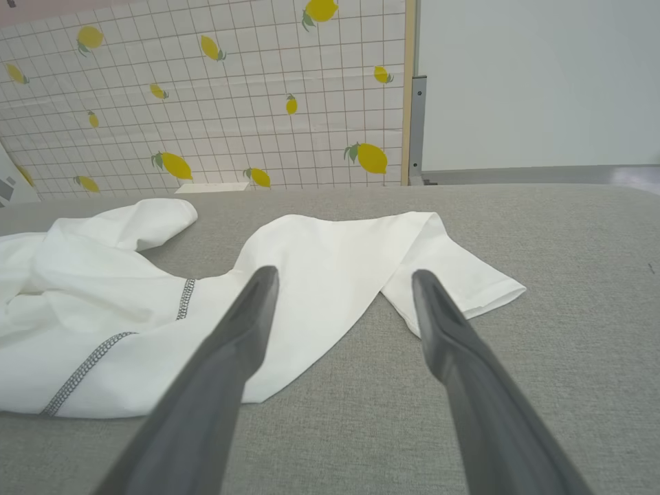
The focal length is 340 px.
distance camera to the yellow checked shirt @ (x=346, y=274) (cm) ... Can't see any yellow checked shirt.
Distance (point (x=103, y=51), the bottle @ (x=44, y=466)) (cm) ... No bottle in this image.
garment (x, y) ... (x=99, y=289)
estimated depth of the lemon-patterned wall @ (x=203, y=103) (cm) ... 90.6
